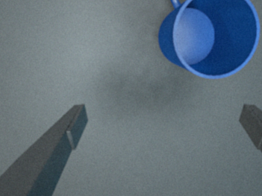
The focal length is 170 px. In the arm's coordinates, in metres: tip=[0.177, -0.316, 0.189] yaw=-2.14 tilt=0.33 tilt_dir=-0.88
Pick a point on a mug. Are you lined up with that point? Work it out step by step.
Mug: at (208, 29)
Going straight down, the gripper lands at: (145, 73)
Offset right in the picture ~ 0.096 m
Offset up in the picture ~ 0.066 m
Picture right, in the arm's axes = (cos(yaw), sin(yaw)) = (cos(-2.14), sin(-2.14)) = (-0.539, -0.842)
Picture up, in the arm's axes = (-sin(yaw), cos(yaw)) = (0.842, -0.539)
Move = offset right * picture right + offset up * picture up = 0.096 * (-0.539, -0.842) + 0.066 * (0.842, -0.539) = (0.004, -0.116) m
Target = tip + move = (0.177, -0.316) + (0.004, -0.116) = (0.181, -0.432) m
Length of the move = sqrt(0.004**2 + (-0.116)**2) = 0.116 m
Lined up (within 0.02 m)? 0.116 >= 0.02, so no
